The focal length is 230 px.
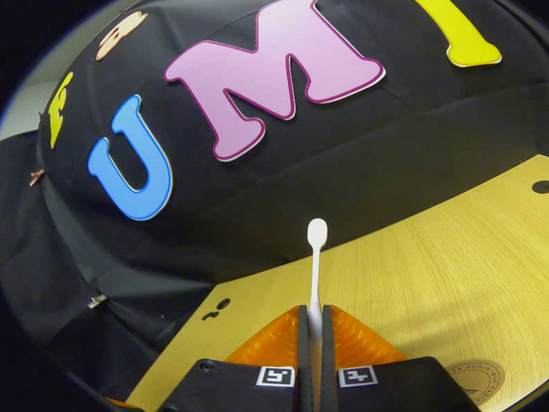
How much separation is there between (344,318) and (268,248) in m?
0.444

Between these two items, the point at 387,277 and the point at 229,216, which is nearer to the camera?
the point at 387,277

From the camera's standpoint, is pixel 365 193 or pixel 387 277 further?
pixel 365 193

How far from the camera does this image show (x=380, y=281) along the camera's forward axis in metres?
0.330

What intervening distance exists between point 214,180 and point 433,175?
0.461 meters

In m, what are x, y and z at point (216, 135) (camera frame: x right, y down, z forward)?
(-0.118, -0.157, 0.412)

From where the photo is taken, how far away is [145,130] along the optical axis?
431 millimetres

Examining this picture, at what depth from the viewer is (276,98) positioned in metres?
0.360

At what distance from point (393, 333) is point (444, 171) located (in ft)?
1.200

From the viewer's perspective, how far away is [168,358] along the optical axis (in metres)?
0.427

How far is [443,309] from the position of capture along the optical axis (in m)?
0.197

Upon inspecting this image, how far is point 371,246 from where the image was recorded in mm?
439

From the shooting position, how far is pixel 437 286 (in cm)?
23.9

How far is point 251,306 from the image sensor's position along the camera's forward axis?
485mm

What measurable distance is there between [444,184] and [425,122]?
0.159 meters

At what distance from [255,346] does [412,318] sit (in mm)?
252

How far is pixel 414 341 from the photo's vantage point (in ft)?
0.604

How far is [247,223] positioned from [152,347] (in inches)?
37.89

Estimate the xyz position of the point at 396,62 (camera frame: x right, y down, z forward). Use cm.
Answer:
(20.5, -30.1, 27.8)

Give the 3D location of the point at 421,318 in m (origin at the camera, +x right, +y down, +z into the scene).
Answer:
(0.188, 0.171, 0.210)

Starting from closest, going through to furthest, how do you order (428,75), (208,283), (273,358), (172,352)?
(273,358) → (428,75) → (172,352) → (208,283)

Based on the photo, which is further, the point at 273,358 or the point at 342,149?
the point at 342,149

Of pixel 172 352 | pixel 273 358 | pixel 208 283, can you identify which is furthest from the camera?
pixel 208 283
